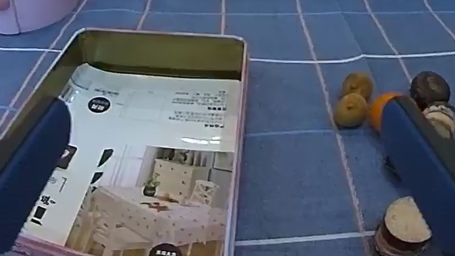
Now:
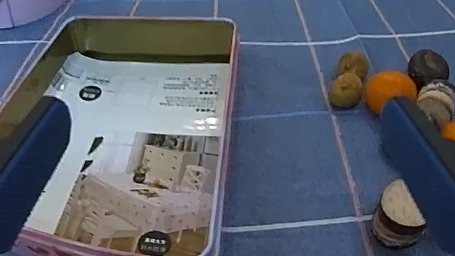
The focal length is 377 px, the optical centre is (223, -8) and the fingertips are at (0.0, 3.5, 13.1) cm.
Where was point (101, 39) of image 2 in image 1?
[111, 51]
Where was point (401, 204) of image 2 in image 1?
[403, 221]
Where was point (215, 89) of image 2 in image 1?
[223, 105]
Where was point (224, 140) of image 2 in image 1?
[236, 156]
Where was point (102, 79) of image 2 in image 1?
[111, 91]
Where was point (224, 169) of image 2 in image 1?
[237, 185]
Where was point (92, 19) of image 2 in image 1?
[102, 31]
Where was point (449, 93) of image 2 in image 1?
[450, 115]
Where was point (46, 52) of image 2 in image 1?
[56, 63]
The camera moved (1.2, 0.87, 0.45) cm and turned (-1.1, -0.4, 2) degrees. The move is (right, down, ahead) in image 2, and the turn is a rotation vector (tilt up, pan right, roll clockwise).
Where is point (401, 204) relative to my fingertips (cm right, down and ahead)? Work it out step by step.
Same point in image 1: (403, 221)
Lens distortion: too large to triangulate
Depth ≈ 15.9 cm
Right of the camera ≈ 9.3 cm
Down from the camera ≈ 11.2 cm
Offset = (right, down, depth) − fingertips = (9.3, 11.2, 15.9) − (0.0, 3.5, 13.1) = (9.3, 7.7, 2.8) cm
Is that point where the fingertips would close? no
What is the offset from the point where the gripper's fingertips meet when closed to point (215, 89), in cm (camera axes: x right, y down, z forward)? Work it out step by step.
Same point in image 1: (223, 105)
Lens distortion: too large to triangulate
Depth ≈ 29.0 cm
Right of the camera ≈ -0.6 cm
Down from the camera ≈ 7.7 cm
Offset = (right, down, depth) − fingertips = (-0.6, 7.7, 29.0) − (0.0, 3.5, 13.1) = (-0.6, 4.2, 15.9) cm
Is that point where the fingertips would close? no
